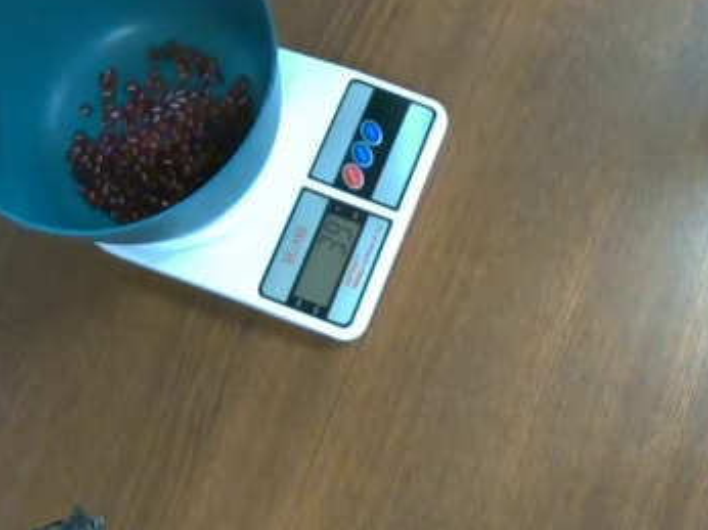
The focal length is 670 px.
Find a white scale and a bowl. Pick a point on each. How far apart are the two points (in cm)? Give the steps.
White scale: at (295, 252), depth ~ 37.5 cm
Bowl: at (64, 19), depth ~ 36.1 cm
Gap in the image plane ~ 17.8 cm
Depth gap = 37.5 - 36.1 = 1.4 cm
Straight-line distance = sqrt(gap in the image plane**2 + depth gap**2) = sqrt(17.8**2 + 1.4**2) = 17.9 cm
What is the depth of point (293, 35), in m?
0.429
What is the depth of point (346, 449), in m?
0.370
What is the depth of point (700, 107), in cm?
39.9
